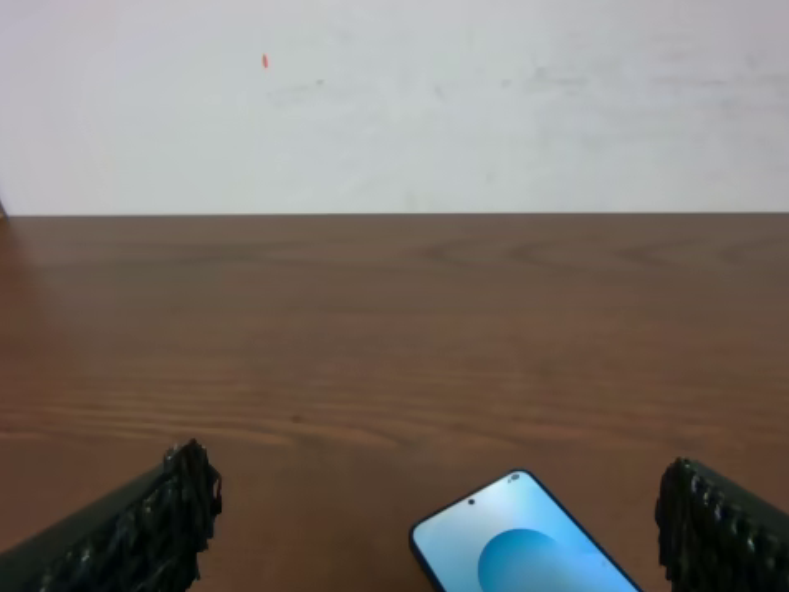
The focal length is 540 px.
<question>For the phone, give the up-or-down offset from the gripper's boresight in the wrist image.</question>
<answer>144 millimetres down</answer>
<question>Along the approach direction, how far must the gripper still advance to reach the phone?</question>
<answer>105 millimetres</answer>
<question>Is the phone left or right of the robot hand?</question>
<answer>right</answer>
